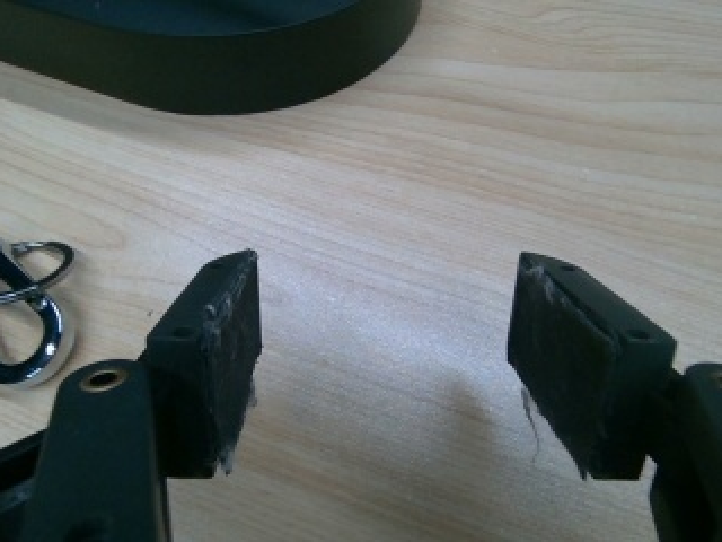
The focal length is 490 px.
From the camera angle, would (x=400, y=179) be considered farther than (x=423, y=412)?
Yes

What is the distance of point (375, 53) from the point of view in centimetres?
17.0

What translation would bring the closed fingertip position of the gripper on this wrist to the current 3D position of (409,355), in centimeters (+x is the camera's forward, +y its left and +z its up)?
(1.0, -0.7, -1.5)

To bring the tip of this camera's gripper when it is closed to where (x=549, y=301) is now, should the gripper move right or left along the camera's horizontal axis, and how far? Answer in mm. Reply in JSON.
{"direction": "right", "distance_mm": 26}

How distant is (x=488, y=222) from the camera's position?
145 millimetres

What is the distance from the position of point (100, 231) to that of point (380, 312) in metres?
0.083

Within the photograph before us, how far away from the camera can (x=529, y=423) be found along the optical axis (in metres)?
0.116

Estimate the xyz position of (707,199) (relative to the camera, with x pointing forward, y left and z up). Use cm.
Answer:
(15.3, -10.6, 2.2)

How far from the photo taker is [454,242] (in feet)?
0.462

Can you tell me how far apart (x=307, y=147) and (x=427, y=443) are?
9.6cm

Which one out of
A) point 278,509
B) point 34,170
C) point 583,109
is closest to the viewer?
point 278,509

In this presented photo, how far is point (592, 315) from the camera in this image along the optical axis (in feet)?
0.241

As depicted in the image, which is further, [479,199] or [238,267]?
[479,199]

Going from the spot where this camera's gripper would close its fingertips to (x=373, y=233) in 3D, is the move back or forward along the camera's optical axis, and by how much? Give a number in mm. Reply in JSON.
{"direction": "forward", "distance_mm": 29}

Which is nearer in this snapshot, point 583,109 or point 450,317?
point 450,317

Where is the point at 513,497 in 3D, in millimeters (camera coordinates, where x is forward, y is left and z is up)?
(107, -33, -49)

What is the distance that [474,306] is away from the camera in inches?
5.15

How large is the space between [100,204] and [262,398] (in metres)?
0.079

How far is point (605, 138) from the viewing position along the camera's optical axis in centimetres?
16.4

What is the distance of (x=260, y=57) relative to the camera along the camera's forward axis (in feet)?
0.479

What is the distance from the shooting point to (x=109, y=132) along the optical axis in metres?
0.158

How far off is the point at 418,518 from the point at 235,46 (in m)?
0.133

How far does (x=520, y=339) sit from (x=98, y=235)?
0.382 ft

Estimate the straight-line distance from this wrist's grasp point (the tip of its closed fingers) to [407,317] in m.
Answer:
0.018

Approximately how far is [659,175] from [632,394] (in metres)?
0.116

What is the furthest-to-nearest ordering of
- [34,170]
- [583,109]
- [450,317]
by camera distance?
[583,109] → [34,170] → [450,317]

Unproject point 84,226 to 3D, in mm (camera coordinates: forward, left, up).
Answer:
(139, 80, 13)
